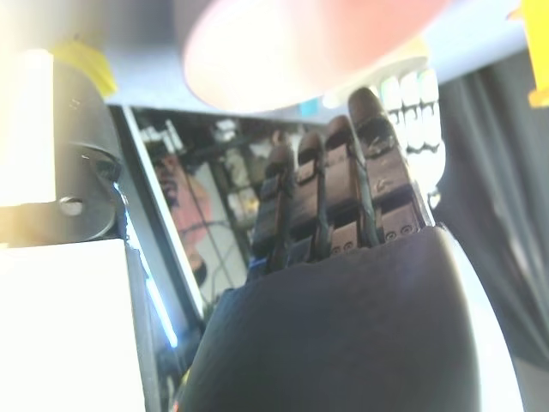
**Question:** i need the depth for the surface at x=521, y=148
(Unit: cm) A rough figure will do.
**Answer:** 71

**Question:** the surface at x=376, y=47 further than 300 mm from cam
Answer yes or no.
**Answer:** No.

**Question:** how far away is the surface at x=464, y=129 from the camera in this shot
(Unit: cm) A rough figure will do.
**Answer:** 77

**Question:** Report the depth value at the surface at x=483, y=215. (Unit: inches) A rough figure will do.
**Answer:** 30

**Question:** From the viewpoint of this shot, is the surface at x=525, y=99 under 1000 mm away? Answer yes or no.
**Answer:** Yes.

